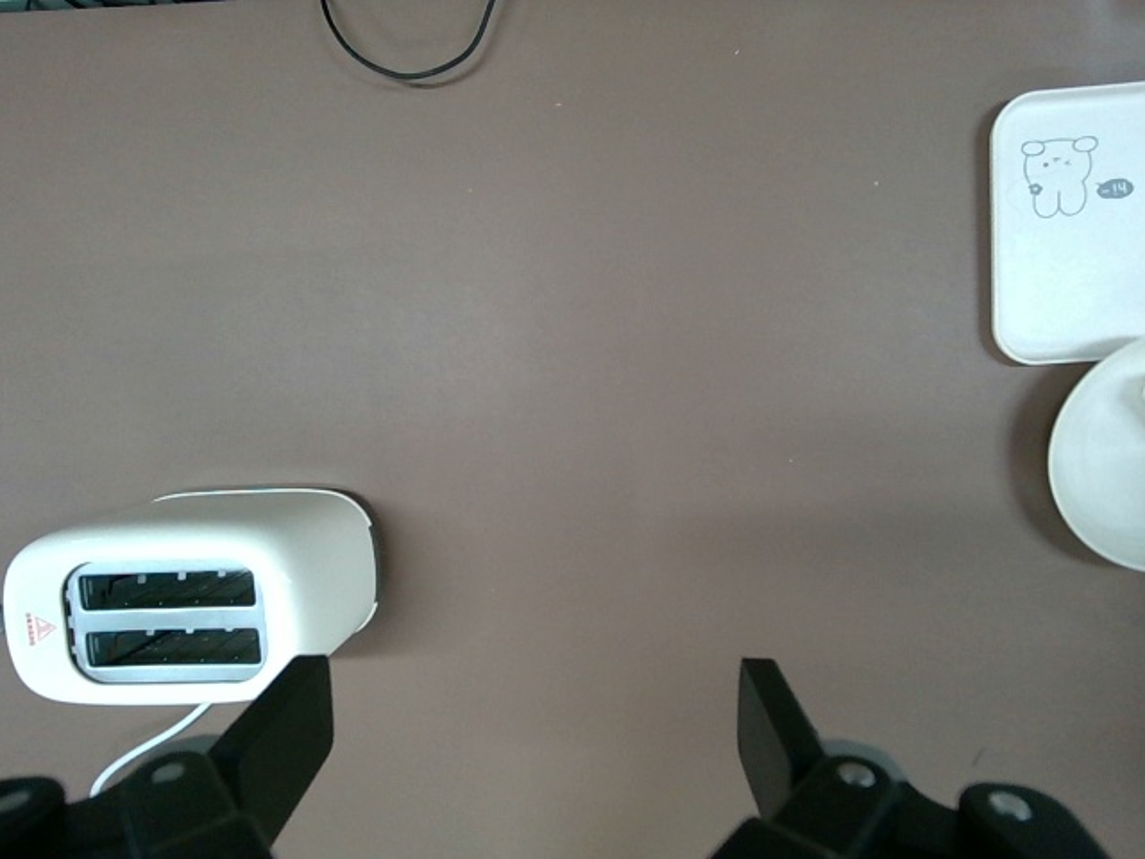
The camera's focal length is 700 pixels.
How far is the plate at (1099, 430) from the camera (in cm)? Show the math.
True size: about 15.5 cm
Opposite edges: (1096, 365), (1096, 550)
Size in pixels = 550 - 365 = 185 px
Depth = focal length * true size / size in pixels = 700 * 15.5 / 185 = 58.6 cm
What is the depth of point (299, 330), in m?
0.621
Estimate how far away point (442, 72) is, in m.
0.596
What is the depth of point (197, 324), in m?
0.626
